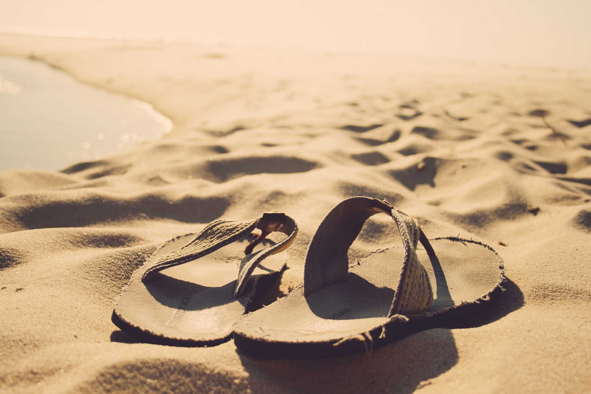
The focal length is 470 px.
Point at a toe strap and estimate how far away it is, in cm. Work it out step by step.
Position in the image: (342, 238)
Edges: (316, 232), (428, 278)
Size in the image = sqrt((428 - 316)^2 + (278 - 232)^2) = 121 px
Real size: about 10.5 cm
Distance from the camera = focal length * real size / size in the image = 470 * 10.5 / 121 = 40.8 cm
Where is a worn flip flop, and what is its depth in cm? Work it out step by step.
Position in the image: (371, 289)
Edges: (234, 331), (494, 251)
Size in the image = sqrt((494 - 234)^2 + (331 - 251)^2) = 272 px
Real size: about 22.0 cm
Distance from the camera = focal length * real size / size in the image = 470 * 22.0 / 272 = 38.0 cm
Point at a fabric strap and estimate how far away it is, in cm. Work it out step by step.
Position in the image: (227, 237)
Edges: (143, 272), (296, 227)
Size in the image = sqrt((296 - 143)^2 + (272 - 227)^2) = 159 px
Real size: about 15.2 cm
Distance from the camera = focal length * real size / size in the image = 470 * 15.2 / 159 = 44.9 cm
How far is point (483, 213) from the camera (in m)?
0.59
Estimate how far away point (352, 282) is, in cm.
41.0
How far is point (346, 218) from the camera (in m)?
0.43
